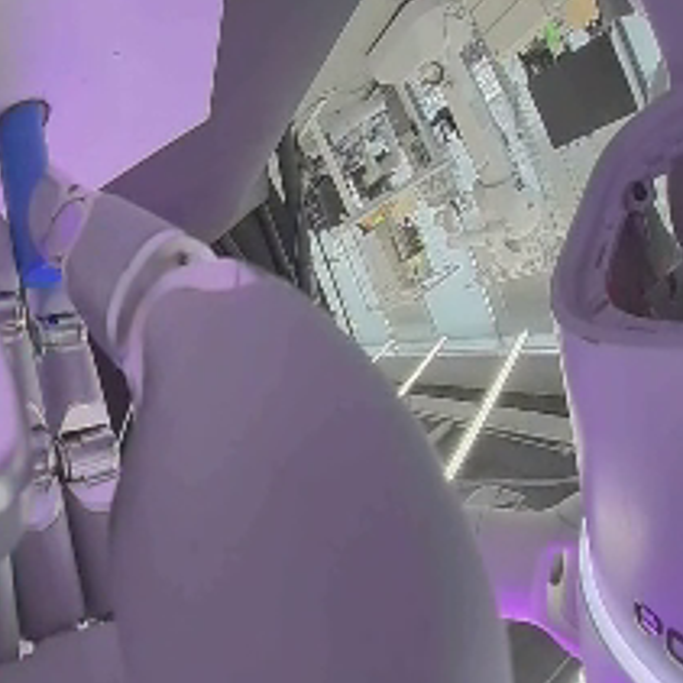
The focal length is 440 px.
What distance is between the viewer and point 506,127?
2736mm

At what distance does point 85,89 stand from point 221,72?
84 mm

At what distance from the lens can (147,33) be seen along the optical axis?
0.123 metres

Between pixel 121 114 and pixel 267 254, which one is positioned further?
pixel 267 254

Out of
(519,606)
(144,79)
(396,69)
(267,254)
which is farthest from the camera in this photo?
(396,69)

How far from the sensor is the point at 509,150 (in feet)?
9.162

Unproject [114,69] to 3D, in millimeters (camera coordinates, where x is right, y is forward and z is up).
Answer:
(-72, 125, 77)

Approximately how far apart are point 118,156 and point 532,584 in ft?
1.545

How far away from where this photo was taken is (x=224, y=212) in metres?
0.494

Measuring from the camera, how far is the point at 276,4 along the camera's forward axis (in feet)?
0.562

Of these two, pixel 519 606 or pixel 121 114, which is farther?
pixel 519 606

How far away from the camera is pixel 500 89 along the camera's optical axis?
8.648 ft

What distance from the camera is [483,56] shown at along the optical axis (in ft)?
8.456

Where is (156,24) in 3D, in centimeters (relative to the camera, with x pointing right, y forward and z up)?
(-5.4, 12.3, 8.7)

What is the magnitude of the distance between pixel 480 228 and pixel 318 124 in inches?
50.09

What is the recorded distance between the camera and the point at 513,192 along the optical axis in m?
2.918

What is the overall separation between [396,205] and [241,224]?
2.492 metres

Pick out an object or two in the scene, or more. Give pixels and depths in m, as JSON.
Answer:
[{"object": "peg", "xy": [21, 166], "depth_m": 0.096}]
